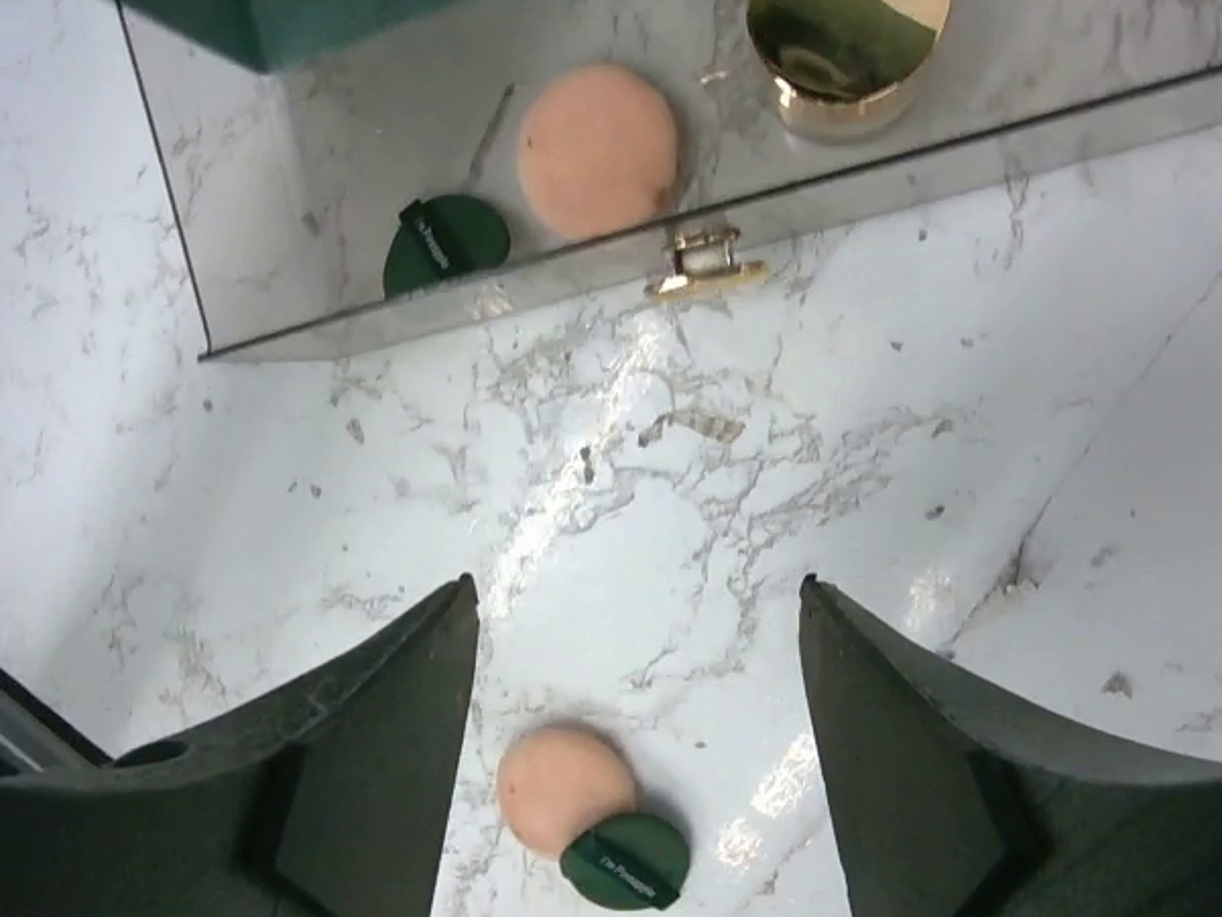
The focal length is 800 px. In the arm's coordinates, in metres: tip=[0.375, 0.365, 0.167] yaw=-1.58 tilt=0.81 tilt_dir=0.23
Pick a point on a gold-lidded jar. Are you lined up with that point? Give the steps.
Gold-lidded jar: pixel (842, 59)
Spot straight below the gripper: (739, 510)
Offset right in the picture: about 0.036 m
Offset up in the picture: about 0.132 m
Picture right, in the arm's axes = (cos(yaw), sin(yaw)) = (cos(-1.58), sin(-1.58)) = (-0.009, -1.000)
Picture up, in the arm's axes = (-sin(yaw), cos(yaw)) = (1.000, -0.009)
Move = offset right * picture right + offset up * picture up = 0.036 * (-0.009, -1.000) + 0.132 * (1.000, -0.009) = (0.132, -0.037) m
Target = tip + move = (0.375, 0.365) + (0.132, -0.037) = (0.507, 0.328) m
Length of the move = sqrt(0.132^2 + (-0.037)^2) = 0.137 m
Lined up (within 0.02 m)? 0.137 >= 0.02, so no
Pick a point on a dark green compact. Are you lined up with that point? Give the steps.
Dark green compact: pixel (454, 234)
Spot straight below the gripper: (739, 510)
Offset right in the picture: about -0.101 m
Offset up in the picture: about 0.102 m
Picture right, in the arm's axes = (cos(yaw), sin(yaw)) = (cos(-1.58), sin(-1.58)) = (-0.009, -1.000)
Picture up, in the arm's axes = (-sin(yaw), cos(yaw)) = (1.000, -0.009)
Move = offset right * picture right + offset up * picture up = -0.101 * (-0.009, -1.000) + 0.102 * (1.000, -0.009) = (0.103, 0.100) m
Target = tip + move = (0.375, 0.365) + (0.103, 0.100) = (0.478, 0.465) m
Length of the move = sqrt(0.103^2 + 0.100^2) = 0.144 m
Lined up (within 0.02 m)? 0.144 >= 0.02, so no
